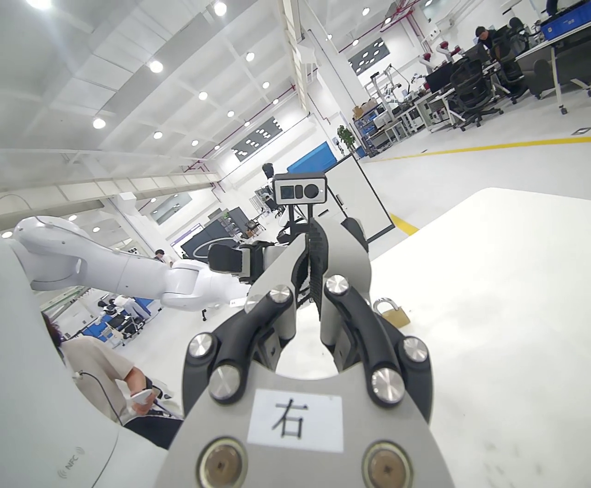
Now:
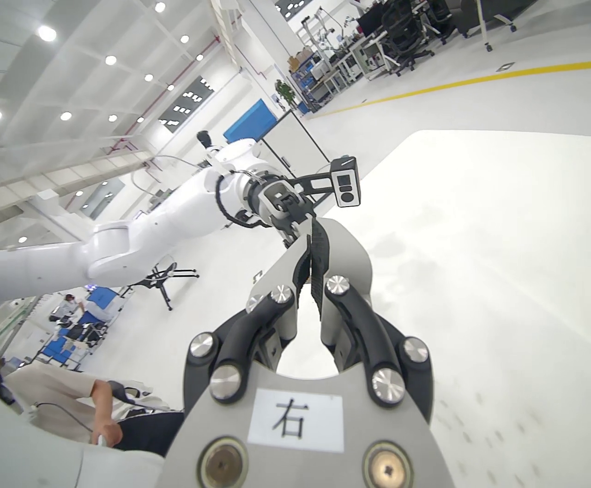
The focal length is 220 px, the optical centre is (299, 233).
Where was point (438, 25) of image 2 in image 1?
[509, 86]
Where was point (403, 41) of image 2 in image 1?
[471, 98]
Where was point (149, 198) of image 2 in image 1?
[209, 214]
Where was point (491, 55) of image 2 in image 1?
[565, 118]
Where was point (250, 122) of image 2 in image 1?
[313, 161]
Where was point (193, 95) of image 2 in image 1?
[264, 132]
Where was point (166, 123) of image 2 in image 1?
[237, 152]
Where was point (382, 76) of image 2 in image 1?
[445, 129]
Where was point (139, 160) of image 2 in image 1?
[208, 180]
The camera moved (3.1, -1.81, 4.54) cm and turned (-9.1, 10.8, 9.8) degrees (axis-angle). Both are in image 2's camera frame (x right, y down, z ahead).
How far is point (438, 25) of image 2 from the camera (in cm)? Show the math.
In image 1: (509, 86)
Lens distortion: too large to triangulate
Depth by eye ~ 346.1 cm
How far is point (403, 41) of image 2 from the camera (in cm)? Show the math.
In image 1: (471, 98)
Lens distortion: too large to triangulate
Depth by eye ~ 360.1 cm
